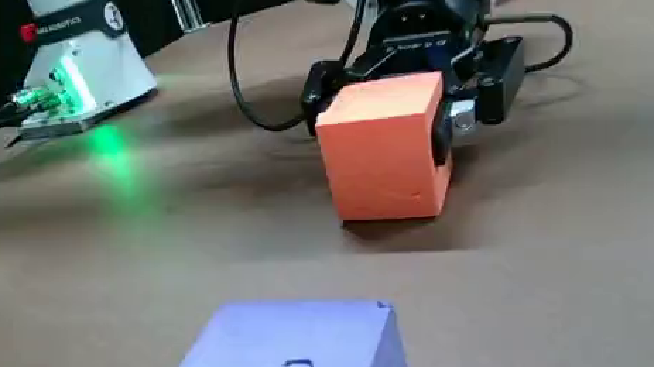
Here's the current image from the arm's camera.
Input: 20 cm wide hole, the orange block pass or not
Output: Yes
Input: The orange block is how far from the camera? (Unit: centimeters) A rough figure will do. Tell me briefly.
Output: Looks like 29 cm.
